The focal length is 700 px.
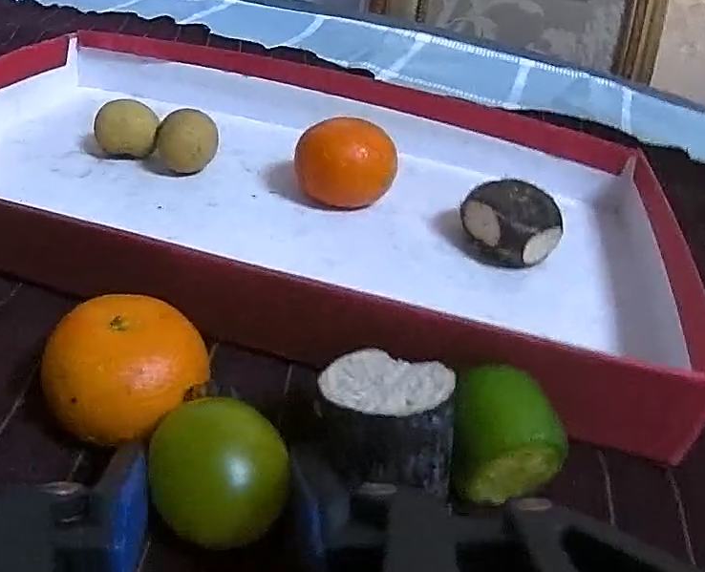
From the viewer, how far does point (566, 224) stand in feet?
1.059

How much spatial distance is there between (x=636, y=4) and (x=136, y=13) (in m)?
0.687

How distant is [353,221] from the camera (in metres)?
0.289

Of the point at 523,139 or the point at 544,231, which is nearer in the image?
the point at 544,231

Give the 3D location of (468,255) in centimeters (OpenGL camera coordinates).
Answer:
(4.6, 1.2, -28.1)

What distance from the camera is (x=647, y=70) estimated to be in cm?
92.0

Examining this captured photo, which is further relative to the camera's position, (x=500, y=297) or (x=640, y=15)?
(x=640, y=15)

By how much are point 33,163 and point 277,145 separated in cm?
11.7

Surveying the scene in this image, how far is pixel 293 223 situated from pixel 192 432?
6.34 inches

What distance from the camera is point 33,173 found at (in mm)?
285

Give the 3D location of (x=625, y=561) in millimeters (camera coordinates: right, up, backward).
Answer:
(35, -33, -78)

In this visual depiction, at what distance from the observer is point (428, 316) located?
0.186 m

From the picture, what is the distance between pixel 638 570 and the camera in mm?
76

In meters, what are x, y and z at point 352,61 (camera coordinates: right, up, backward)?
(0.003, 0.168, -0.518)

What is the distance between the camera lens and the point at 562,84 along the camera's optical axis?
54.1 cm

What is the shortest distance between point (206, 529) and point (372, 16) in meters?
0.594

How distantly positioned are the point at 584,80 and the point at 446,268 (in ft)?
1.184

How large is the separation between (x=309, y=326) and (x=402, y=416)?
6.9 cm

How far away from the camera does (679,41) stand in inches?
37.26

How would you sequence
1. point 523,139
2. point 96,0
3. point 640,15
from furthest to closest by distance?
point 640,15 > point 96,0 > point 523,139

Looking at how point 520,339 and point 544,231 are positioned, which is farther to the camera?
point 544,231

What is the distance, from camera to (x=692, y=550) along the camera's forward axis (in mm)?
172

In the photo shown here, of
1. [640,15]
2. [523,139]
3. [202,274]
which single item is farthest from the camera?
[640,15]
